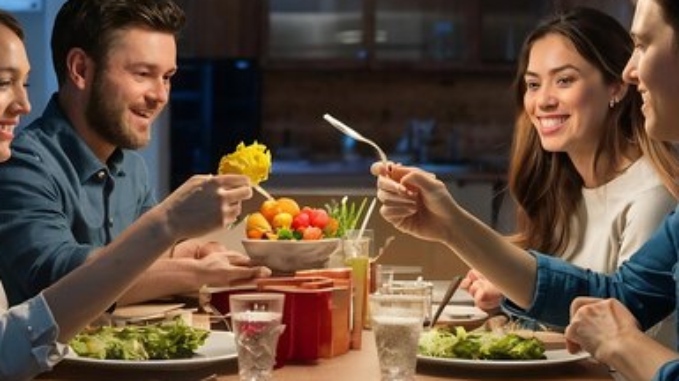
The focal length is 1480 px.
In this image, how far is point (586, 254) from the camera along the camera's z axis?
3.23 metres

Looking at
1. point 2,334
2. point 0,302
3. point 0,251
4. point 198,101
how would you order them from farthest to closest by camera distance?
point 198,101, point 0,251, point 0,302, point 2,334

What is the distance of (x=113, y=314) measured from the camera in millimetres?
2757

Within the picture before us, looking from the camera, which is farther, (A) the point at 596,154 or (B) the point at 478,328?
(A) the point at 596,154

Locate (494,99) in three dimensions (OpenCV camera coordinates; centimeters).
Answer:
(97, -57, 924)

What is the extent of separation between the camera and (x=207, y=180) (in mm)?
2270

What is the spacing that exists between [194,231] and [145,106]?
1.33 metres

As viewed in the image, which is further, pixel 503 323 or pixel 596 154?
pixel 596 154

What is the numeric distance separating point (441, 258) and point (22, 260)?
1.43 metres

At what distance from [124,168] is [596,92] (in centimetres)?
115

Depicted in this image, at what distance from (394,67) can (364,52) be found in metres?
0.21

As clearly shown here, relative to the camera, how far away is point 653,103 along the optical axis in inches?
88.3

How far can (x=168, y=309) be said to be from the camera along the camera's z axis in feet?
9.29

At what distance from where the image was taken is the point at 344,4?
29.5 ft

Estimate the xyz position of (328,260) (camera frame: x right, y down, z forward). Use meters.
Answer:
(-0.02, 0.13, 2.86)

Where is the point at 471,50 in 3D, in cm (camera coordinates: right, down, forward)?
(80, -85, 894)

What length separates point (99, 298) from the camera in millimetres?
2142

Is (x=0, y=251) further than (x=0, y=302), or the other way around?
(x=0, y=251)

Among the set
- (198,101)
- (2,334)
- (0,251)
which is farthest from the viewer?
(198,101)

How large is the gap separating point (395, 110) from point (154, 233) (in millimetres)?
7133

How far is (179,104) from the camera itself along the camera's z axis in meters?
8.15

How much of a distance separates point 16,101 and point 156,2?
3.99 ft

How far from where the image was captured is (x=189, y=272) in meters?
2.93
